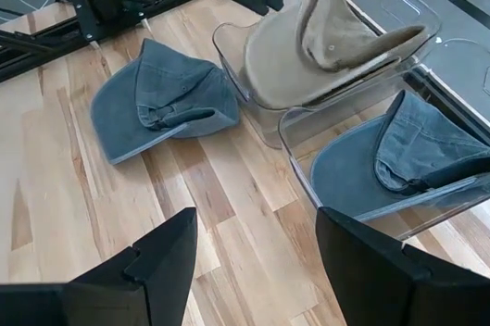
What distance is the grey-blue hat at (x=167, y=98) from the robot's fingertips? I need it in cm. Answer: approximately 41.6 centimetres
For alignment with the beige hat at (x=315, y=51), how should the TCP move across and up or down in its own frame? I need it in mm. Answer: right by 111 millimetres / up by 60 millimetres
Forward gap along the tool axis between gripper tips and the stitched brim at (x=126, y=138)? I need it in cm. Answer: approximately 35.8 centimetres
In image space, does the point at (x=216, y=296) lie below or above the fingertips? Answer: below
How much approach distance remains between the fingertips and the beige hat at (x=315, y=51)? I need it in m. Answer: approximately 0.387 metres
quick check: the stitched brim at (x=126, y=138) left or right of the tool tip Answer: left
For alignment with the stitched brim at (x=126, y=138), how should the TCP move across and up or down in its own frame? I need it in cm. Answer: left by 17.8 centimetres / down by 6.7 centimetres
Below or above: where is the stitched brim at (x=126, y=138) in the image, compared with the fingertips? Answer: above
